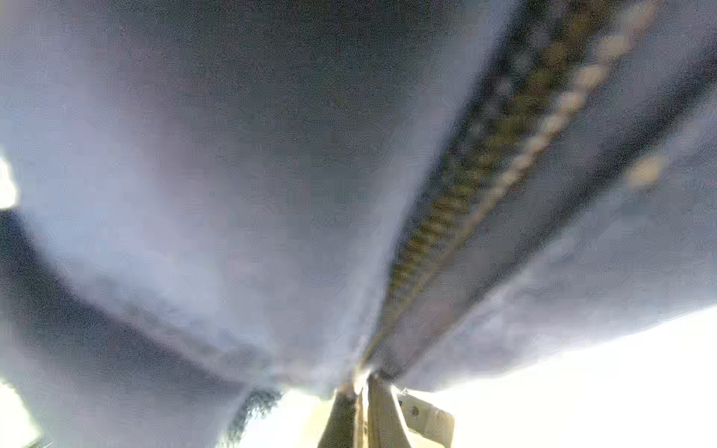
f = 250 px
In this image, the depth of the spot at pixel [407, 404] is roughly 211 mm.
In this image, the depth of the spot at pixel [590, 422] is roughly 511 mm.
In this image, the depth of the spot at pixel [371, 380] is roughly 77 mm.
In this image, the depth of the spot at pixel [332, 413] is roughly 65 mm.
